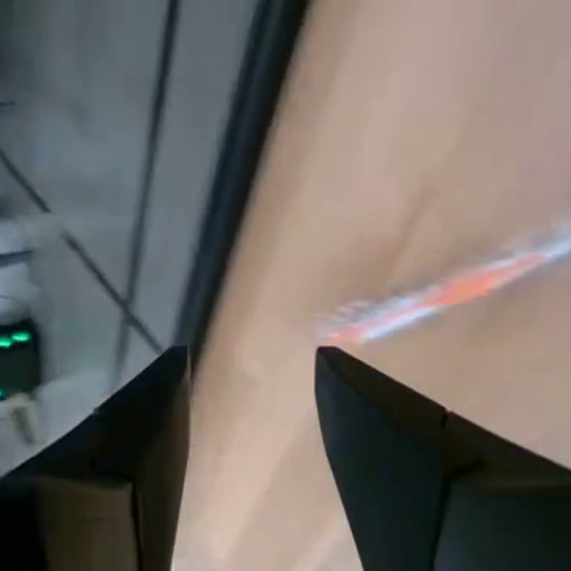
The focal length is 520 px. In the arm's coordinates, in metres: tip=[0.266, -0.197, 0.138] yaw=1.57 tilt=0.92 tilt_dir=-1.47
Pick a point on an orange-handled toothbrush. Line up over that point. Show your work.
Orange-handled toothbrush: pixel (498, 278)
Going straight down, the gripper lands at: (554, 229)
Gap right in the picture: about -0.014 m
Gap up in the picture: about -0.025 m
Picture right, in the arm's axes = (cos(yaw), sin(yaw)) = (cos(1.57), sin(1.57)) = (0.001, 1.000)
Picture up, in the arm's axes = (-sin(yaw), cos(yaw)) = (-1.000, 0.001)
Move = gap right * picture right + gap up * picture up = -0.014 * (0.001, 1.000) + (-0.025) * (-1.000, 0.001) = (0.025, -0.014) m
New position = tip + move = (0.266, -0.197) + (0.025, -0.014) = (0.291, -0.211) m
Length of the move = sqrt(0.025^2 + (-0.014)^2) = 0.029 m
Lined up to begin with (within 0.02 m)? 0.029 >= 0.02, so no
